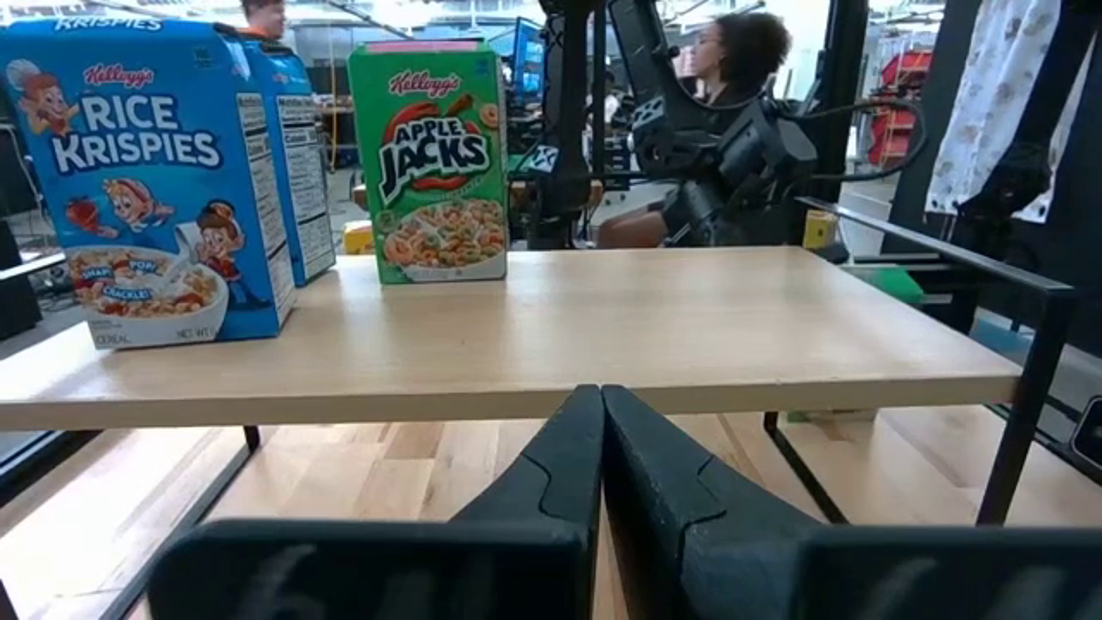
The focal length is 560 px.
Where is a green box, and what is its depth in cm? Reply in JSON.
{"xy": [426, 83], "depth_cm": 27.3}
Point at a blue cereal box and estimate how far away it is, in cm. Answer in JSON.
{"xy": [131, 88], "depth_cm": 20.1}
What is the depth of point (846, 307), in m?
0.265
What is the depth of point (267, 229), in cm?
23.4
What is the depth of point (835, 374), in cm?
19.4
